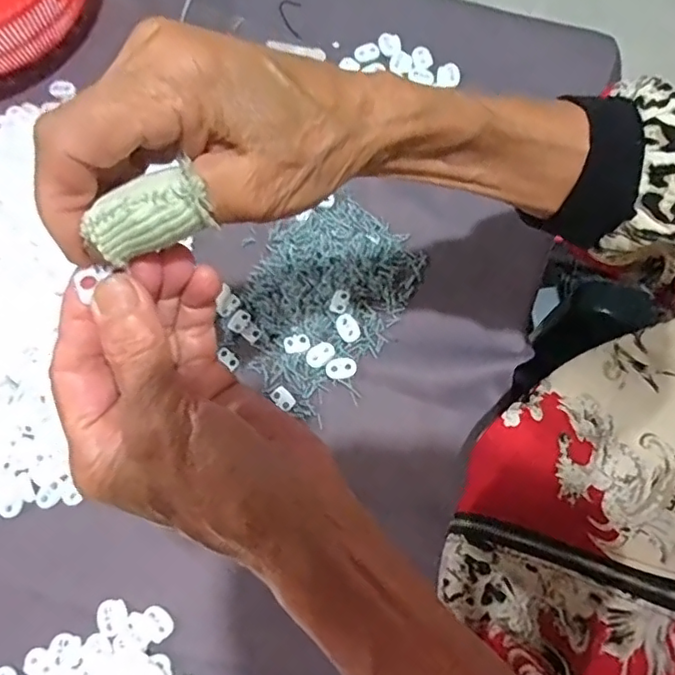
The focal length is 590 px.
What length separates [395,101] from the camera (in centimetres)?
20.9

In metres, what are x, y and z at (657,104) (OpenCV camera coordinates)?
(0.146, -0.106, 0.267)

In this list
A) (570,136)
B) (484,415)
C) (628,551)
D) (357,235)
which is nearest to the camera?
(570,136)

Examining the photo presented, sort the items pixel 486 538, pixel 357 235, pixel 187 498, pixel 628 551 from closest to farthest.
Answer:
pixel 187 498, pixel 628 551, pixel 486 538, pixel 357 235

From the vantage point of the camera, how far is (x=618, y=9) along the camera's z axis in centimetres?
151.1

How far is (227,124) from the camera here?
175mm

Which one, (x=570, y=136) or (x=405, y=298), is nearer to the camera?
(x=570, y=136)

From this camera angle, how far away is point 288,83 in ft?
0.602

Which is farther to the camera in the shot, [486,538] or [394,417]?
[394,417]

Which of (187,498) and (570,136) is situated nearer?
(187,498)

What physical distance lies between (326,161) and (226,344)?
27.4 centimetres

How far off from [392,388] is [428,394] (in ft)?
0.087

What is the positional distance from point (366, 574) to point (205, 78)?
180 mm

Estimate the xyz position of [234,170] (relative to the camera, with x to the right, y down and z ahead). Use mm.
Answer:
(-31, -51, 181)

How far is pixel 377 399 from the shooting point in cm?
43.1

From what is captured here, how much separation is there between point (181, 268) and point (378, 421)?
0.799 feet

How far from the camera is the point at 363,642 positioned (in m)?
0.220

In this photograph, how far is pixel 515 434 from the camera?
37.1cm

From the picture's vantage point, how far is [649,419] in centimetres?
30.7

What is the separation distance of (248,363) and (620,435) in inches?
10.18

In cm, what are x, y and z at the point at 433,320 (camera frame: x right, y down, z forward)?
(7.3, -1.3, 44.8)

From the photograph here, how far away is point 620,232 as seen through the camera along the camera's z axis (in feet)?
0.918

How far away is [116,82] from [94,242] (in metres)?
0.047
